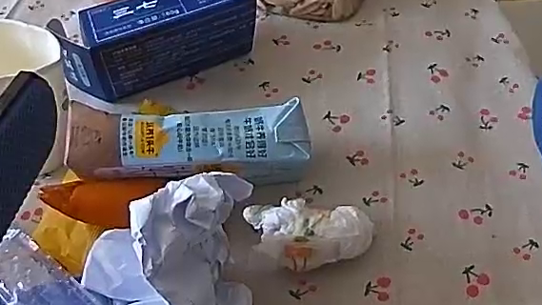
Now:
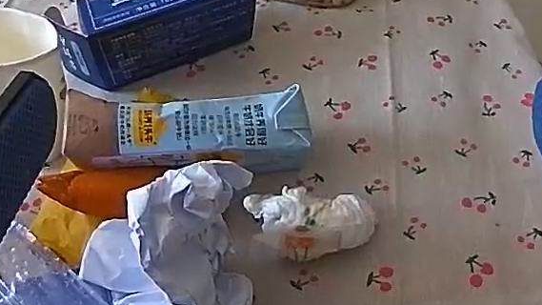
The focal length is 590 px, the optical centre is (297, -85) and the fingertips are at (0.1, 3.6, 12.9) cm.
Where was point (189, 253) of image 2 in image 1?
[190, 262]
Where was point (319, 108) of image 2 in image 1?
[318, 121]
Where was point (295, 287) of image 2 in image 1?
[294, 296]
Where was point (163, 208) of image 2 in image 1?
[165, 218]
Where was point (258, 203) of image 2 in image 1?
[257, 214]
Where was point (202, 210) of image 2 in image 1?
[203, 220]
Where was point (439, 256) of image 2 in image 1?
[436, 267]
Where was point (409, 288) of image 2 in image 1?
[406, 298]
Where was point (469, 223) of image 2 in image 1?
[465, 234]
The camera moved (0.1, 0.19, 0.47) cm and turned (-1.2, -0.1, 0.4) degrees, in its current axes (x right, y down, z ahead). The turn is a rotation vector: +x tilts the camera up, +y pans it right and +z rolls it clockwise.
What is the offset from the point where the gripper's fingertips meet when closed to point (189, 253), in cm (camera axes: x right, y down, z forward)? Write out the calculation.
Match in image 1: (190, 262)
Lens distortion: too large to triangulate
Estimated depth ≈ 19.6 cm
Right of the camera ≈ -4.1 cm
Down from the camera ≈ 12.9 cm
Offset = (right, down, depth) - fingertips = (-4.1, 12.9, 19.6) - (0.1, 3.6, 12.9) = (-4.2, 9.3, 6.7) cm
Between the fingers? no
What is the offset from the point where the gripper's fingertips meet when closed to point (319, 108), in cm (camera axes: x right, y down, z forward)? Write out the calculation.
Match in image 1: (318, 121)
Lens distortion: small
Corrected for the turn = (318, 121) rotated by (1.2, 0.1, -0.4) degrees = (320, 107)
Disparity in x = 320 - 319 = 1 px, too small to triangulate
Estimated depth ≈ 33.6 cm
Right of the camera ≈ 1.3 cm
Down from the camera ≈ 11.4 cm
Offset = (right, down, depth) - fingertips = (1.3, 11.4, 33.6) - (0.1, 3.6, 12.9) = (1.2, 7.8, 20.7) cm
Between the fingers? no
